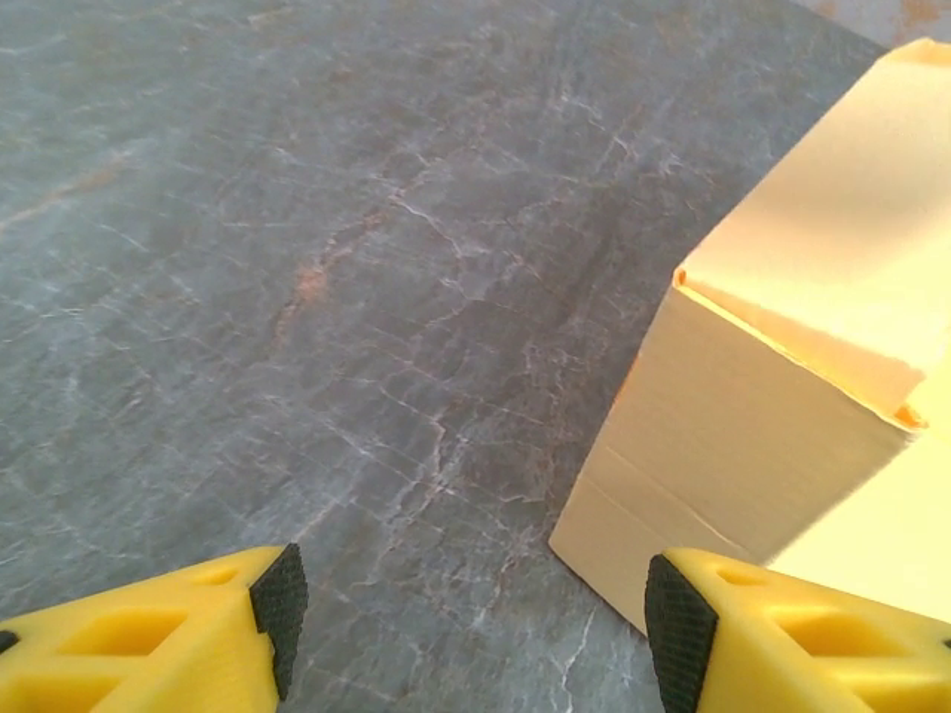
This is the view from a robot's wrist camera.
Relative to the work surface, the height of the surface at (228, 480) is 0 mm.
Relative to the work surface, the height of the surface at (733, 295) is 103 mm.
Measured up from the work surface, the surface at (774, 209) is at 105 mm.
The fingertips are 68 mm off the work surface.
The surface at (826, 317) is 107 mm above the work surface.
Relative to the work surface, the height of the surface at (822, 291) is 107 mm.
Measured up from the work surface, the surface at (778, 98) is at 0 mm.
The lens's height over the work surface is 161 mm.
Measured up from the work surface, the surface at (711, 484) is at 68 mm.
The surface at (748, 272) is 104 mm above the work surface.
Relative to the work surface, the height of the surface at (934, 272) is 110 mm.
